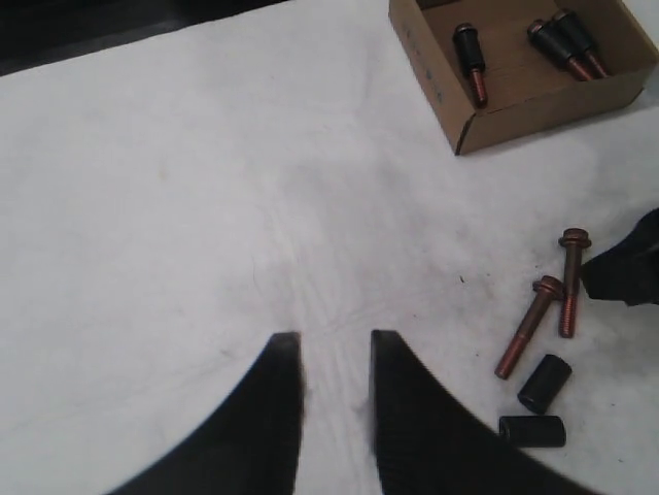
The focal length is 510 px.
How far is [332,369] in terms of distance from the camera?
0.320 m

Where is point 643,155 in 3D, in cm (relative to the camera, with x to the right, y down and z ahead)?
(22.7, -5.1, 37.3)

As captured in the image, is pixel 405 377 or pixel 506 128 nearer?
pixel 405 377

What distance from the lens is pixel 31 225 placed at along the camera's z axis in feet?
1.197

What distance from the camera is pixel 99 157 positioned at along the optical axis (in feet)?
1.264

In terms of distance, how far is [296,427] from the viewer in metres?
0.104

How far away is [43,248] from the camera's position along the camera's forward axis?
35.8 centimetres

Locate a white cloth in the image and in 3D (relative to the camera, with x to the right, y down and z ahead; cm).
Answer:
[185, 185], at (-10.6, -3.0, 37.4)

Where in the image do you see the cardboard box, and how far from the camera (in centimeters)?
(535, 102), 34.3 centimeters

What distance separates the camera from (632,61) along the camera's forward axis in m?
0.370

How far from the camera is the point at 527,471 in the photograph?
0.064 meters

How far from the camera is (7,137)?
15.52 inches

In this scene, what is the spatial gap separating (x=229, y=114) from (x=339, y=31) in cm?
11.8

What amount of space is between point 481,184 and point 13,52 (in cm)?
39.6

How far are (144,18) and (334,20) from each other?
0.162 metres

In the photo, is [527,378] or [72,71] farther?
[72,71]

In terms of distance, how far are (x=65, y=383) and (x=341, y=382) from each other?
0.173m

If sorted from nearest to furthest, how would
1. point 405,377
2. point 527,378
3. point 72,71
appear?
point 405,377
point 527,378
point 72,71

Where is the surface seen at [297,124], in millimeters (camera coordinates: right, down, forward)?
(-26, -78, 392)
